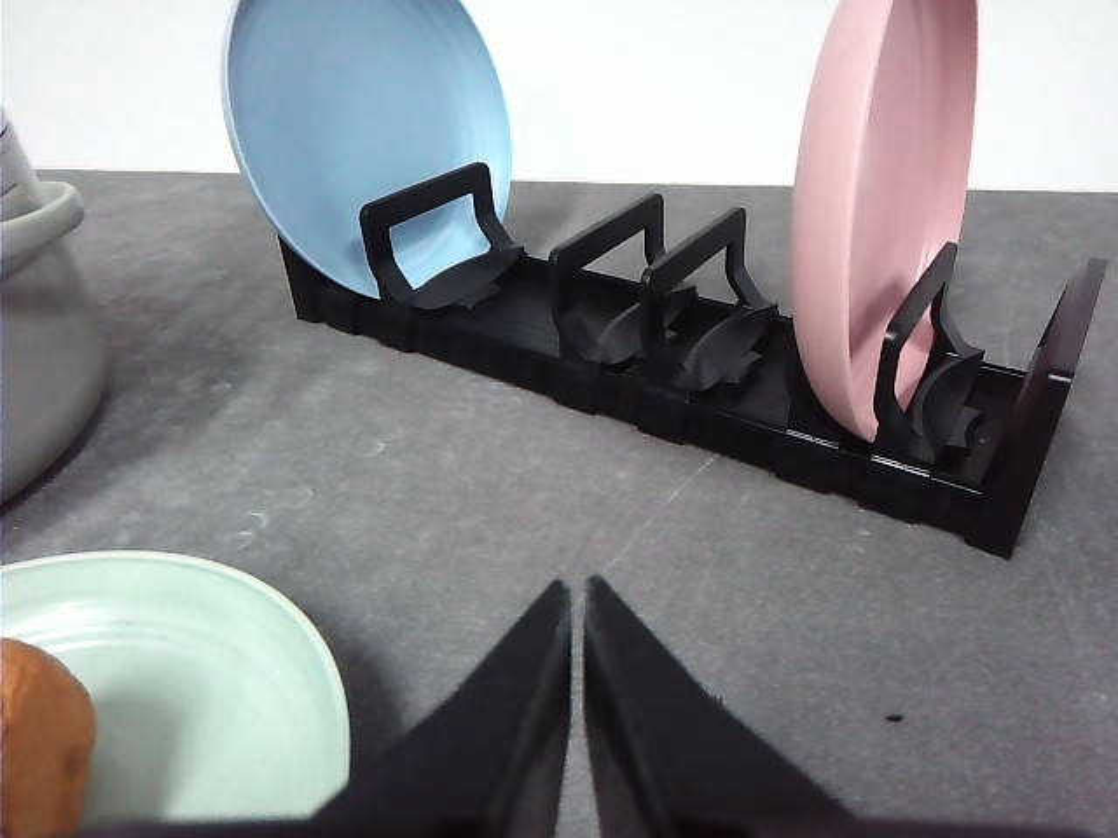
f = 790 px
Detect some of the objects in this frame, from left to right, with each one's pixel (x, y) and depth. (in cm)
1. orange bread roll: [48, 725], 19.8 cm
2. gray pot: [55, 360], 32.6 cm
3. light green plate: [215, 697], 24.8 cm
4. blue plate: [334, 107], 44.8 cm
5. black dish rack: [680, 344], 42.4 cm
6. pink plate: [883, 171], 35.7 cm

